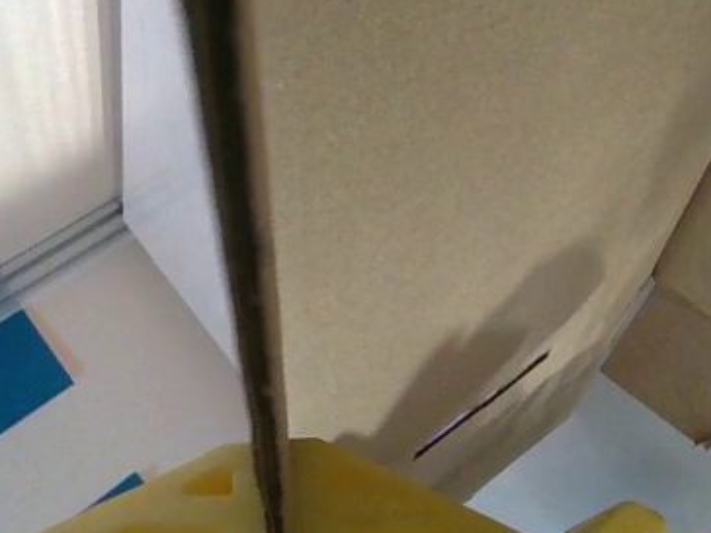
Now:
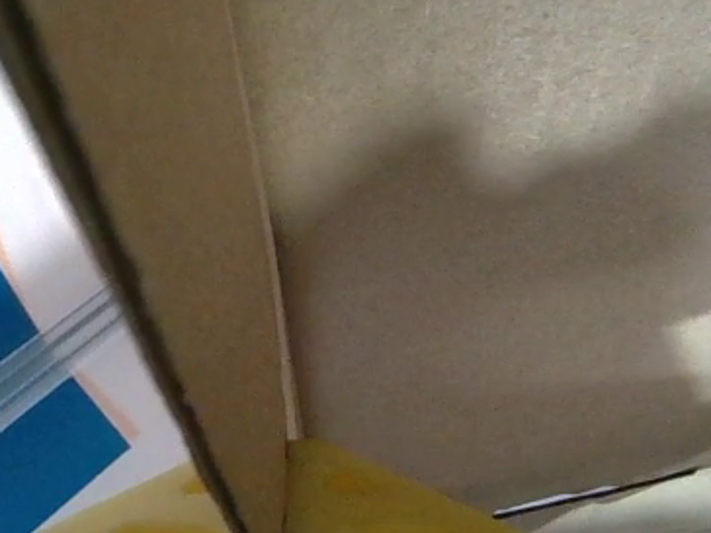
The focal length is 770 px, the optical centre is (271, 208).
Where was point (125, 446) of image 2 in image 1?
[69, 381]
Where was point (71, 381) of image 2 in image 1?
[21, 314]
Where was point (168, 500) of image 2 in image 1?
on the gripper
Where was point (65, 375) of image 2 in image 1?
[16, 308]
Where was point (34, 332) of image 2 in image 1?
out of view
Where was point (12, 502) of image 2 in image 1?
out of view
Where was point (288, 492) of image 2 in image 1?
on the gripper
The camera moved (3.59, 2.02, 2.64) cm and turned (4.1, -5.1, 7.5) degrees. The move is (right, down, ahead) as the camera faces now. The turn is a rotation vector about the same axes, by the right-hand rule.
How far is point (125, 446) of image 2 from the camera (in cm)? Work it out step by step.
Match in image 1: (69, 381)
Lens distortion: small
With the camera's turn undone = (69, 381) rotated by (-4.1, 5.1, -7.5) degrees = (165, 457)
Parallax in x = 165 − 125 = 40 px
Pixels from centre = 165 − 271 = -106 px
Depth = (focal length × move right − pixels from centre × move ahead) ÷ parallax = (770 × 3.59 − (-106) × 2.64) ÷ 40 = (2764.3 − (-279.84)) ÷ 40 = 3044.14 ÷ 40 = 76.1 cm
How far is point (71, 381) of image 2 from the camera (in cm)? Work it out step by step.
Match in image 1: (21, 314)
Lens distortion: small
With the camera's turn undone = (21, 314) rotated by (-4.1, 5.1, -7.5) degrees = (111, 395)
Parallax in x = 111 − 71 = 40 px
Pixels from centre = 111 − 271 = -160 px
Depth = (focal length × move right − pixels from centre × move ahead) ÷ parallax = (770 × 3.59 − (-160) × 2.64) ÷ 40 = (2764.3 − (-422.4)) ÷ 40 = 3186.7 ÷ 40 = 79.7 cm
